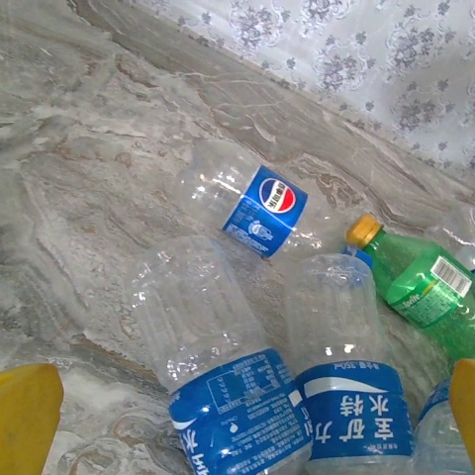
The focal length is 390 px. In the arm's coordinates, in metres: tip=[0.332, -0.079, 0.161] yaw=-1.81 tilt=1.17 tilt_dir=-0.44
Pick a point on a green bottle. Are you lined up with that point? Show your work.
Green bottle: at (423, 282)
Spot straight below the gripper: (136, 470)
Offset right in the image ~ 0.178 m
Offset up in the image ~ 0.126 m
Image right, in the arm's axes = (cos(yaw), sin(yaw)) = (cos(-1.81), sin(-1.81)) = (-0.237, -0.972)
Image up, in the arm's axes = (-sin(yaw), cos(yaw)) = (0.972, -0.237)
Move = offset right * image right + offset up * image up = 0.178 * (-0.237, -0.972) + 0.126 * (0.972, -0.237) = (0.080, -0.203) m
Goal = tip + move = (0.332, -0.079) + (0.080, -0.203) = (0.412, -0.282) m
Distance to move = sqrt(0.080**2 + (-0.203)**2) = 0.218 m
Lined up (within 0.02 m)? 0.218 >= 0.02, so no
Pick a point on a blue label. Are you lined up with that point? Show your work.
Blue label: at (239, 418)
Spot straight below the gripper: (136, 470)
Offset right in the image ~ 0.030 m
Offset up in the image ~ 0.015 m
Image right, in the arm's axes = (cos(yaw), sin(yaw)) = (cos(-1.81), sin(-1.81)) = (-0.237, -0.972)
Image up, in the arm's axes = (-sin(yaw), cos(yaw)) = (0.972, -0.237)
Move = offset right * image right + offset up * image up = 0.030 * (-0.237, -0.972) + 0.015 * (0.972, -0.237) = (0.007, -0.033) m
Goal = tip + move = (0.332, -0.079) + (0.007, -0.033) = (0.339, -0.112) m
Distance to move = sqrt(0.007**2 + (-0.033)**2) = 0.034 m
Lined up (within 0.02 m)? 0.034 >= 0.02, so no
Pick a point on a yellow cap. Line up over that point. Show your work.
Yellow cap: at (365, 228)
Spot straight below the gripper: (136, 470)
Offset right in the image ~ 0.141 m
Offset up in the image ~ 0.170 m
Image right, in the arm's axes = (cos(yaw), sin(yaw)) = (cos(-1.81), sin(-1.81)) = (-0.237, -0.972)
Image up, in the arm's axes = (-sin(yaw), cos(yaw)) = (0.972, -0.237)
Move = offset right * image right + offset up * image up = 0.141 * (-0.237, -0.972) + 0.170 * (0.972, -0.237) = (0.132, -0.177) m
Goal = tip + move = (0.332, -0.079) + (0.132, -0.177) = (0.464, -0.256) m
Distance to move = sqrt(0.132**2 + (-0.177)**2) = 0.221 m
Lined up before the move (within 0.02 m)? 0.221 >= 0.02, so no
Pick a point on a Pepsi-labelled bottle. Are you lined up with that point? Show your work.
Pepsi-labelled bottle: at (234, 193)
Spot straight below the gripper: (136, 470)
Offset right in the image ~ 0.027 m
Offset up in the image ~ 0.160 m
Image right, in the arm's axes = (cos(yaw), sin(yaw)) = (cos(-1.81), sin(-1.81)) = (-0.237, -0.972)
Image up, in the arm's axes = (-sin(yaw), cos(yaw)) = (0.972, -0.237)
Move = offset right * image right + offset up * image up = 0.027 * (-0.237, -0.972) + 0.160 * (0.972, -0.237) = (0.149, -0.064) m
Goal = tip + move = (0.332, -0.079) + (0.149, -0.064) = (0.481, -0.143) m
Distance to move = sqrt(0.149**2 + (-0.064)**2) = 0.162 m
Lined up (within 0.02 m)? 0.162 >= 0.02, so no
